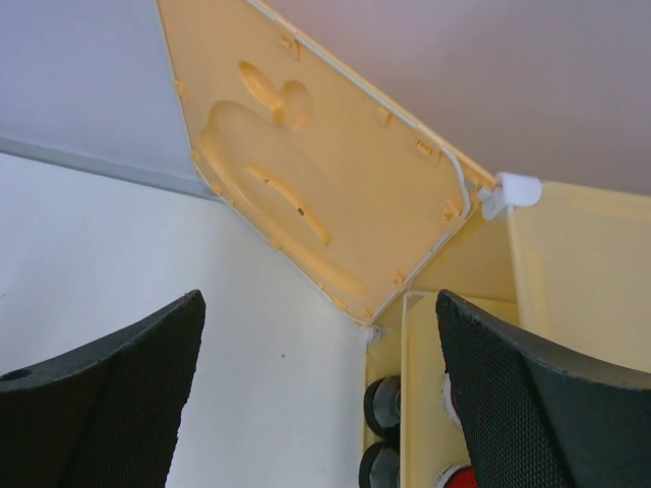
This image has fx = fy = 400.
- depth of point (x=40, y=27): 41.5 cm
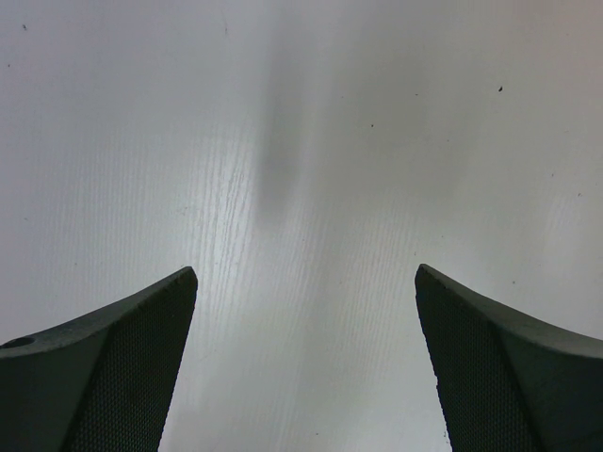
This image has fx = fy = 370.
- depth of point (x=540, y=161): 28.7 cm
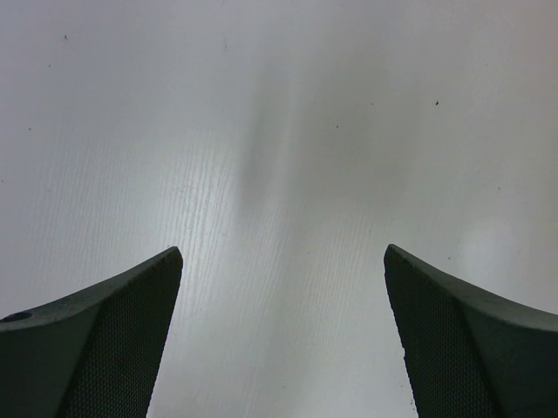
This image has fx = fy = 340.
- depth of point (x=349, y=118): 32.3 cm
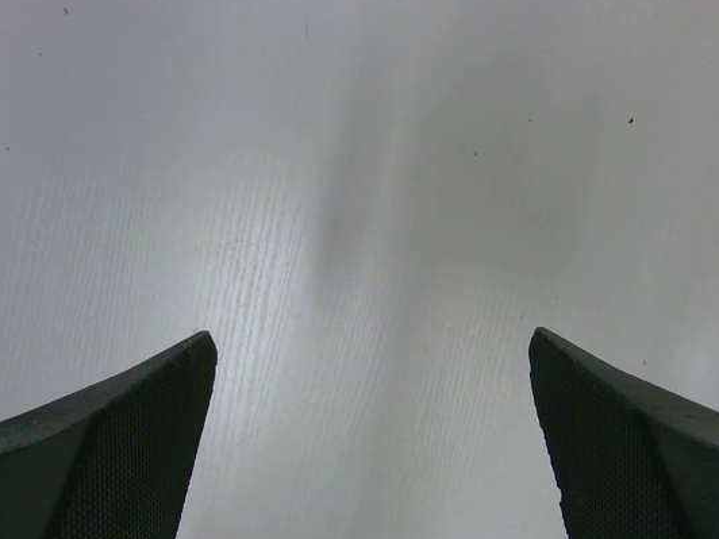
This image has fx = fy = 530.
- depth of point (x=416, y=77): 31.7 cm
